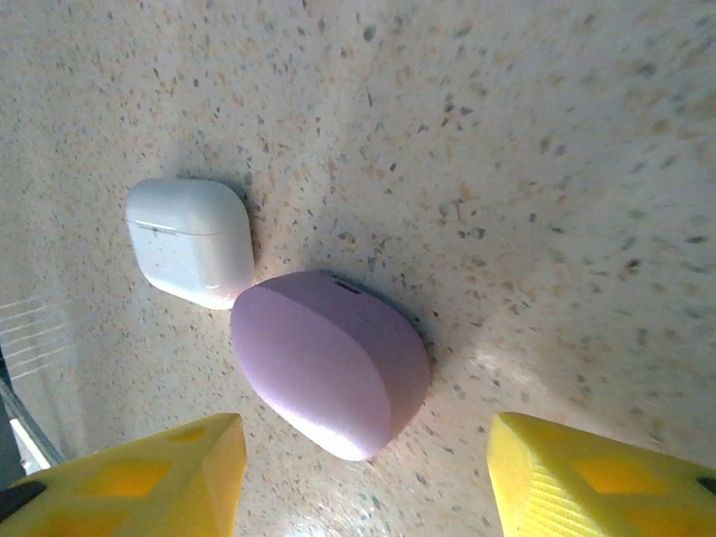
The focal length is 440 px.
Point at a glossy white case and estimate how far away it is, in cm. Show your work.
Position in the image: (191, 239)
Edges: (190, 179), (190, 301)
Span in the image = 301 - 179 = 122 px
Actual span: about 4.2 cm
Distance = focal length * actual span / span in the image = 440 * 4.2 / 122 = 15.1 cm
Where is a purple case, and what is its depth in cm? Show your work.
Position in the image: (330, 375)
Edges: (247, 289), (410, 419)
Span in the image = sqrt((410 - 247)^2 + (419 - 289)^2) = 208 px
Actual span: about 5.5 cm
Distance = focal length * actual span / span in the image = 440 * 5.5 / 208 = 11.6 cm
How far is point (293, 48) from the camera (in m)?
0.12
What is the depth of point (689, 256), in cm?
7.6
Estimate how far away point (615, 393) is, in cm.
9.0
